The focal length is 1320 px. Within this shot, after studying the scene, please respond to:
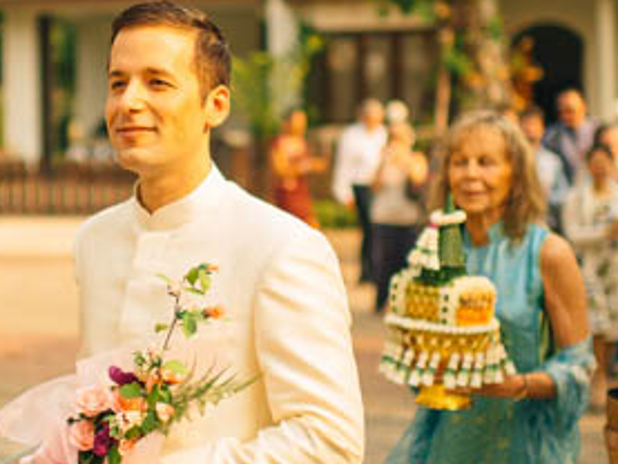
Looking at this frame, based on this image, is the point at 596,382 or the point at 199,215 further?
the point at 596,382

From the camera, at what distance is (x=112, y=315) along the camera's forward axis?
9.02 feet

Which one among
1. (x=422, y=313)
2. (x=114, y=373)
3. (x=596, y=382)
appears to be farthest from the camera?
(x=596, y=382)

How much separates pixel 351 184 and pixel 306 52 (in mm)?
13999

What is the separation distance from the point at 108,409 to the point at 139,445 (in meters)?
0.09

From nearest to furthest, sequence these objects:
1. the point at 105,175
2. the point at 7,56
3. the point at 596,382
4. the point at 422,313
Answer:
the point at 422,313 < the point at 596,382 < the point at 105,175 < the point at 7,56

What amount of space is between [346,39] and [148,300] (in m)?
27.6

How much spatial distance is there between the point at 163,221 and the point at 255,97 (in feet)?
82.3

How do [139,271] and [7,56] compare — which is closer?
[139,271]

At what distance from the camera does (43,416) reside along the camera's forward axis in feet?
8.47

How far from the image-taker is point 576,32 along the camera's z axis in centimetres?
3073

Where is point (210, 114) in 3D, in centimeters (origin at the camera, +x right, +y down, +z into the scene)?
(-20, -24, 272)

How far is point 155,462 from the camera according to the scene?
8.06 ft

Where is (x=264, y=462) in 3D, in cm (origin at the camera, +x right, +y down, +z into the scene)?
(-8, 43, 248)

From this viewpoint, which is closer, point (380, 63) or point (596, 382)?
point (596, 382)

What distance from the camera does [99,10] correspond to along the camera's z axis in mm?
31798

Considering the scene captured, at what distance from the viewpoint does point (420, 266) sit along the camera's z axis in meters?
4.21

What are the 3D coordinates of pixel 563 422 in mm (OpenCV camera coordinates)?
(812, 610, 4262)

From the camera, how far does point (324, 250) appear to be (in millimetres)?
2694

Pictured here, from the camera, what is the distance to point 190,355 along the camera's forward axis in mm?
2551

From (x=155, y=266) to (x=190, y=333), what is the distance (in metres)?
0.27

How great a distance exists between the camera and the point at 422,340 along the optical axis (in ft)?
13.5

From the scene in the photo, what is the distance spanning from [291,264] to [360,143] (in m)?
12.2
